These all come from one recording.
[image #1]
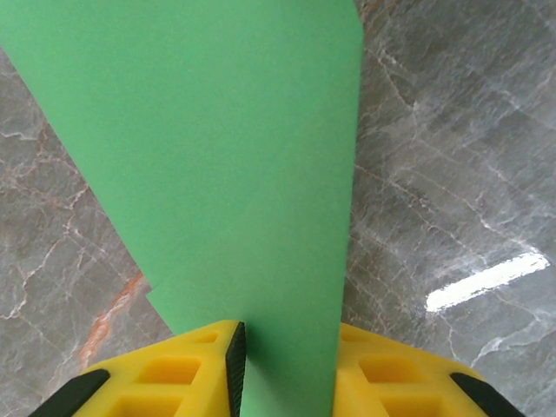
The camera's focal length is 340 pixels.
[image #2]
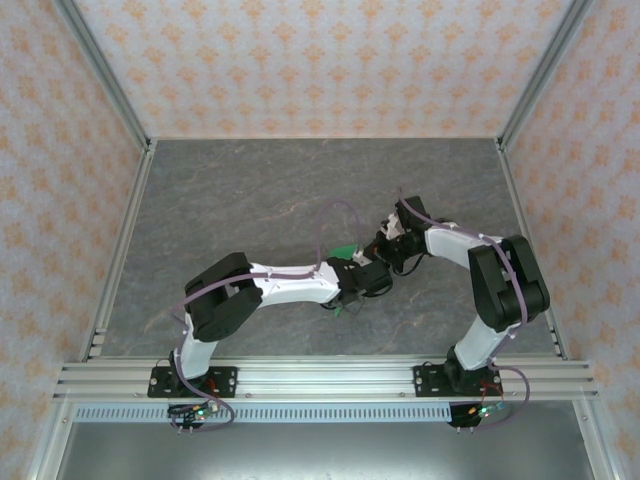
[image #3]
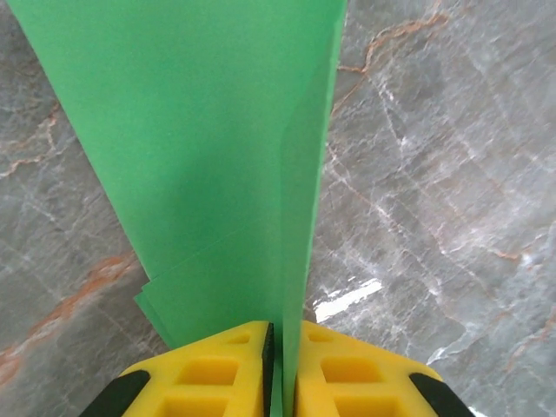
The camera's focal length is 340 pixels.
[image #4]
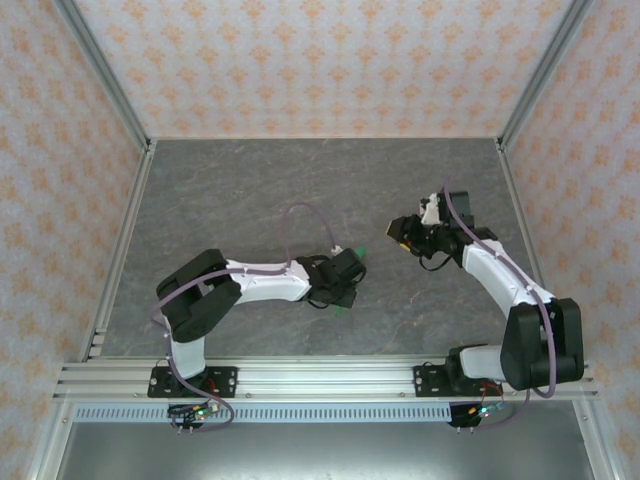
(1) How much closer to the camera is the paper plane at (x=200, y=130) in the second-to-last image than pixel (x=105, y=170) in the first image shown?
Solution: 0.023 m.
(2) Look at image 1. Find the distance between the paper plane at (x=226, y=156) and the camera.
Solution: 0.100 m.
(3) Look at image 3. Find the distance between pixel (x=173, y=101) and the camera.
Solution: 0.081 m.
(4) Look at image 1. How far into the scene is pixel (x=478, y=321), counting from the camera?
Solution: 0.092 m.
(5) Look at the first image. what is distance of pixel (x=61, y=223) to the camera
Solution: 0.112 m.
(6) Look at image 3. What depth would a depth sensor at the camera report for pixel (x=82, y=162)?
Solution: 0.081 m.
